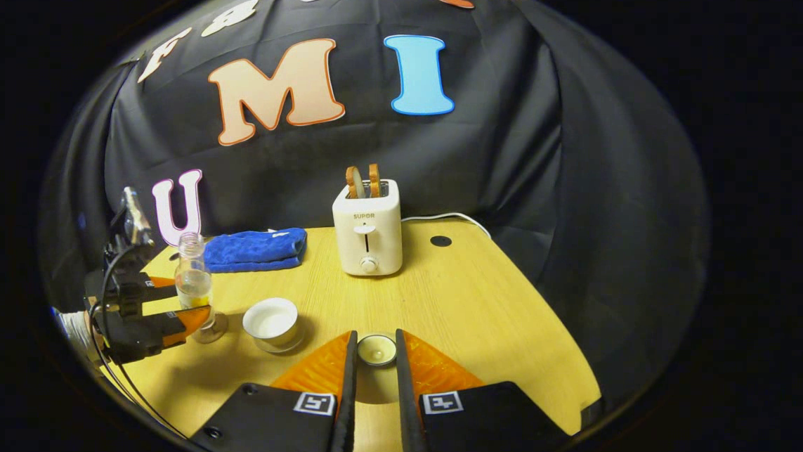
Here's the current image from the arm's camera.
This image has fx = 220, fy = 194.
Is the blue towel @ <243, 252> positioned on the right or on the left of the toaster, as seen in the image? left
Based on the image, is the toaster more than 30 cm across? (yes/no) no
